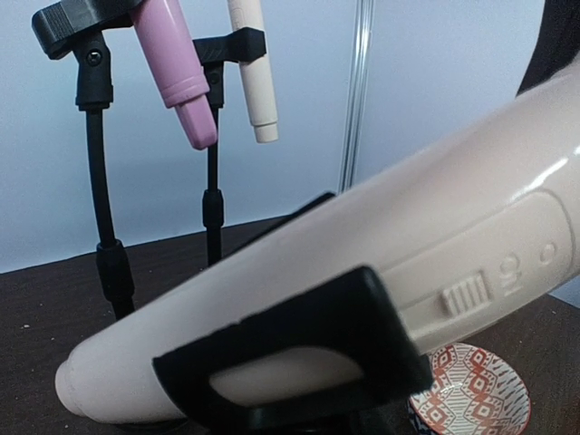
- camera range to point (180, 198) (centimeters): 57.8
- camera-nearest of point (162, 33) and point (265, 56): point (162, 33)
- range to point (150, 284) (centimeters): 40.2
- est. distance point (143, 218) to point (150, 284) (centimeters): 18.9
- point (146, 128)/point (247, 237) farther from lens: point (247, 237)
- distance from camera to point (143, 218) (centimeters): 53.8
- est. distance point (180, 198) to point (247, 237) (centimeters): 15.7
